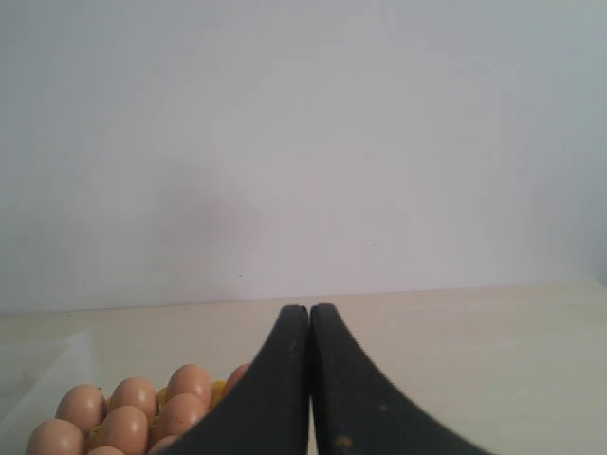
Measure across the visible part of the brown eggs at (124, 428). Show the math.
Actual span ≈ 3.7 cm
Endpoints: (102, 423), (148, 435)
Span in the image = √((148 − 102)² + (435 − 423)²) = 48 px
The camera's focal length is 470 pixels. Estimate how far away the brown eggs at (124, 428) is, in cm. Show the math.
Depth = focal length × actual span ÷ span in the image = 470 × 3.7 ÷ 48 = 36.2 cm
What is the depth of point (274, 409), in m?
0.073
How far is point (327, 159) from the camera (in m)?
0.669
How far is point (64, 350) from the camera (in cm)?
47.5
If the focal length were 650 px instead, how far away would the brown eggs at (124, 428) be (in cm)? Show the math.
Depth = focal length × actual span ÷ span in the image = 650 × 3.7 ÷ 48 = 50.1 cm
